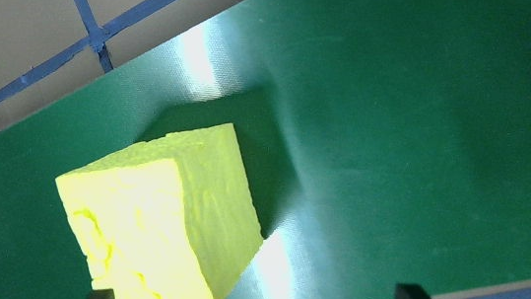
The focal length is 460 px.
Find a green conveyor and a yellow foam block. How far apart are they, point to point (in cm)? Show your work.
Green conveyor: at (369, 79), depth ≈ 19.2 cm
Yellow foam block: at (162, 215), depth ≈ 17.4 cm
Difference across the image ≈ 10.1 cm
Depth difference = 19.2 - 17.4 = 1.8 cm
Distance = √(difference across the image² + depth difference²) = √(10.1² + 1.8²) = 10.3 cm
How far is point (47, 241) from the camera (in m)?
0.284
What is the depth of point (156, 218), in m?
0.175
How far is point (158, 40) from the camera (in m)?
0.302
